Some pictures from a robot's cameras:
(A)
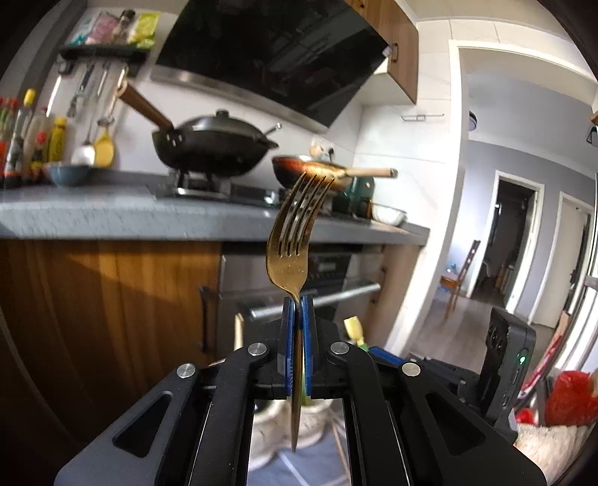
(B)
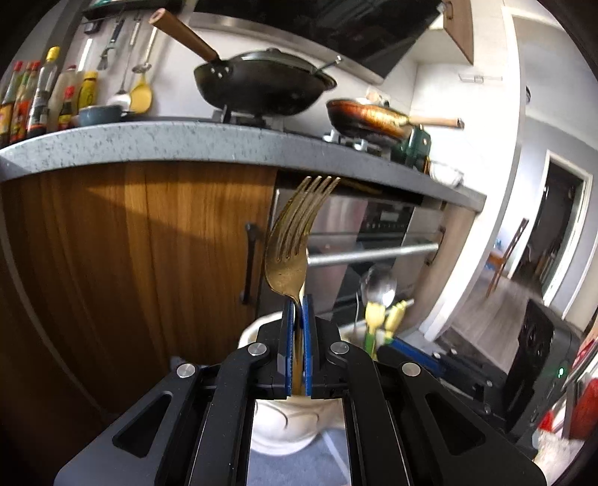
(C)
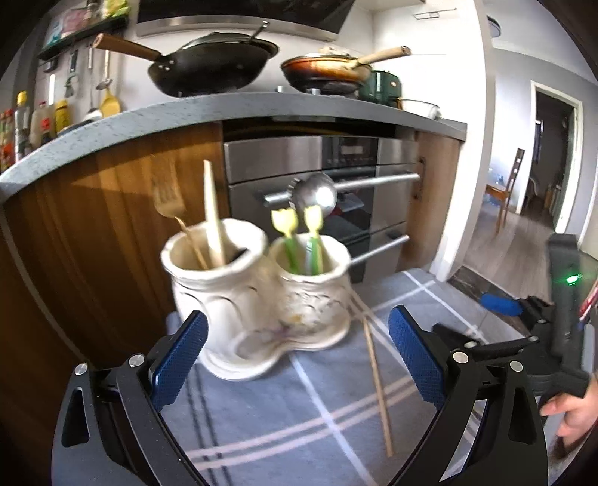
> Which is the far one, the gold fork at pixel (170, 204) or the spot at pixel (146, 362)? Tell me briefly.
The gold fork at pixel (170, 204) is further.
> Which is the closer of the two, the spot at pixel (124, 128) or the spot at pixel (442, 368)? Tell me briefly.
Closer: the spot at pixel (442, 368)
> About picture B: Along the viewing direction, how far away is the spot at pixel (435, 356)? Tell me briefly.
Its depth is about 15.7 cm.
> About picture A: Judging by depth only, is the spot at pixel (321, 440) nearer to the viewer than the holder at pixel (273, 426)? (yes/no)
No
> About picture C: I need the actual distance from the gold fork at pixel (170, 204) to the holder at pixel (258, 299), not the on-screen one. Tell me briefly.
I'd say 11.6 cm.
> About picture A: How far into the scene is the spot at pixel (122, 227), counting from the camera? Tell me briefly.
24.1 cm.
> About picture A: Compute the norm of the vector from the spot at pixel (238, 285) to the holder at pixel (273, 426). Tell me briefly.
roughly 29.0 cm
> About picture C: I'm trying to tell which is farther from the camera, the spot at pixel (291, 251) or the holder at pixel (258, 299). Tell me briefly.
That's the spot at pixel (291, 251).
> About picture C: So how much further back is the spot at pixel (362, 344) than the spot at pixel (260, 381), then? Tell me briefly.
Approximately 4.3 cm.
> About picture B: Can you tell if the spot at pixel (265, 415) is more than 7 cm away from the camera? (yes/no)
Yes
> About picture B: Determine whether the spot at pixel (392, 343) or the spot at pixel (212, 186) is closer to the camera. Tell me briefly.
The spot at pixel (392, 343) is in front.
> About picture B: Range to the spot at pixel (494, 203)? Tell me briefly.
76.6 cm from the camera.
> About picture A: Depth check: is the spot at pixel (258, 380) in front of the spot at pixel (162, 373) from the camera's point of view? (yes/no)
Yes
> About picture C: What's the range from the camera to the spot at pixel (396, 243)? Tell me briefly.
About 68.3 cm from the camera.
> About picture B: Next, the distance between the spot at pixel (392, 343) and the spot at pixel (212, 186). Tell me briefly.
27.9 cm or so.
